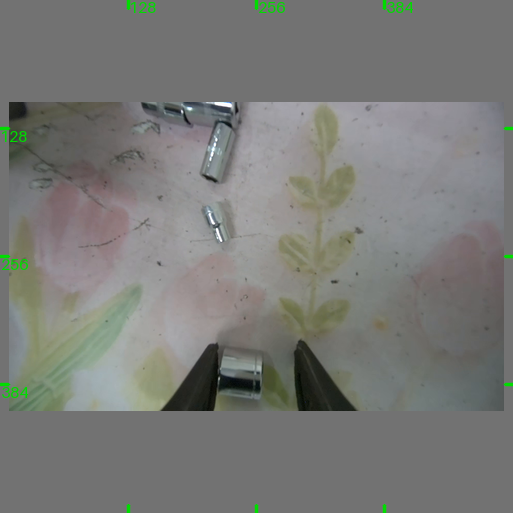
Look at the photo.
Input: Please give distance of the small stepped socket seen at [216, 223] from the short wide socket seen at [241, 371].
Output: Approximately 7.2 cm.
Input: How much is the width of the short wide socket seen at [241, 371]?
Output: Approximately 2.2 cm.
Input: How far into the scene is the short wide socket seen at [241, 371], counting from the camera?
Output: Approximately 8.7 cm.
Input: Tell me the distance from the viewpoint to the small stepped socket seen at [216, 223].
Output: Approximately 9.5 cm.
